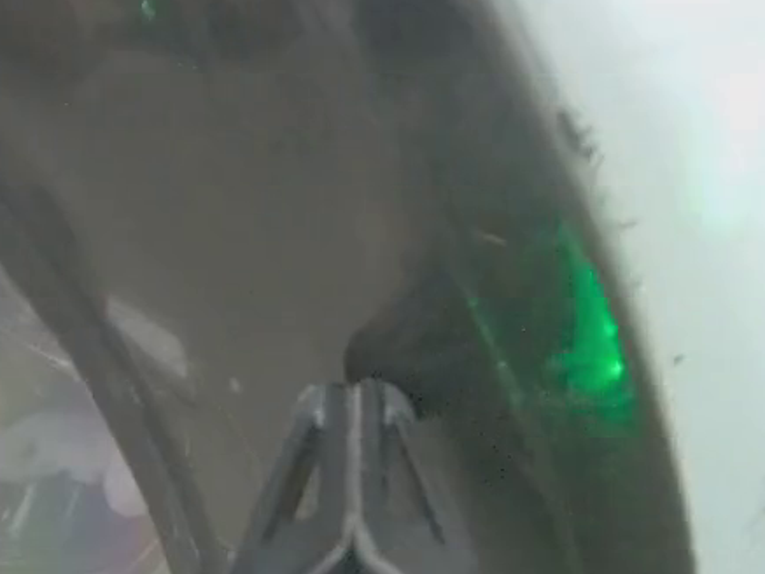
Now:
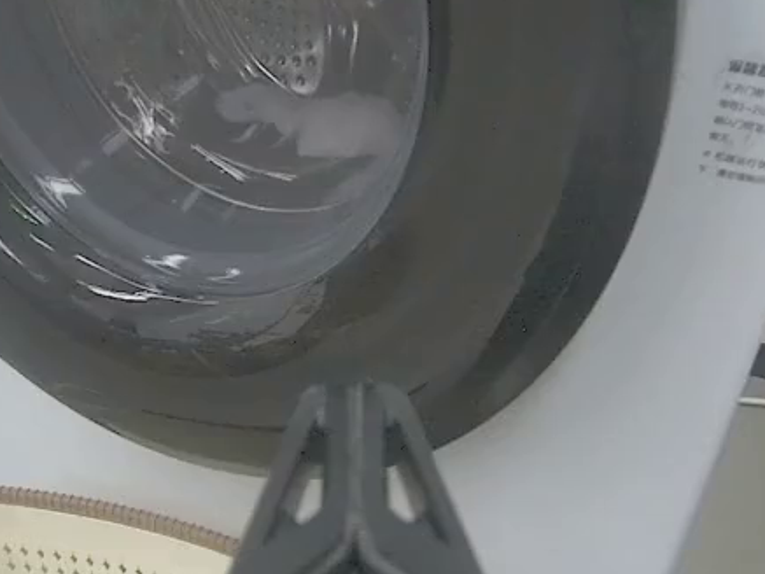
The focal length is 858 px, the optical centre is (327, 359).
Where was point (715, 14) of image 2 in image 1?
[725, 407]
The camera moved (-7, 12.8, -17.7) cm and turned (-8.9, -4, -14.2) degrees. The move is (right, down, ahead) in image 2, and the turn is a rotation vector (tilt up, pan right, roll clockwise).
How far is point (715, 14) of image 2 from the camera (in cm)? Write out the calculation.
In image 1: (725, 407)
Lens distortion: small
Without the rotation = (725, 407) rotated by (8.9, 4, 14.2) degrees = (789, 381)
Disparity in y = 381 − 14 = 367 px
Pixels from centre = 381 − 359 = 22 px
Depth = (focal length × move down − pixels from centre × move ahead) ÷ disparity = (858 × 12.8 − 22 × (-17.7)) ÷ 367 = (10982.4 − (-389.4)) ÷ 367 = 11371.8 ÷ 367 = 31.0 cm
